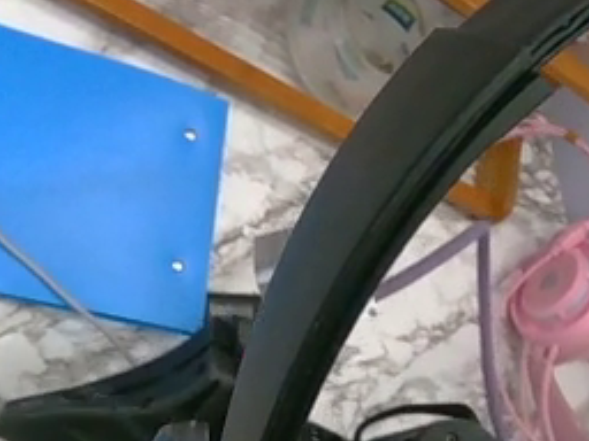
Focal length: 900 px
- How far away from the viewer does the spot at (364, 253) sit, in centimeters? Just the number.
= 8.0
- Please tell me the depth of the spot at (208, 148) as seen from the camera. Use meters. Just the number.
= 0.605
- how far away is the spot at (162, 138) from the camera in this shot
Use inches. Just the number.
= 23.1
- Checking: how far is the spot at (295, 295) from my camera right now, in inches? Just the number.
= 3.5
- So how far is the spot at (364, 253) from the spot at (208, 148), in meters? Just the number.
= 0.530
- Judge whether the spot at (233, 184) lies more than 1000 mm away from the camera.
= No.
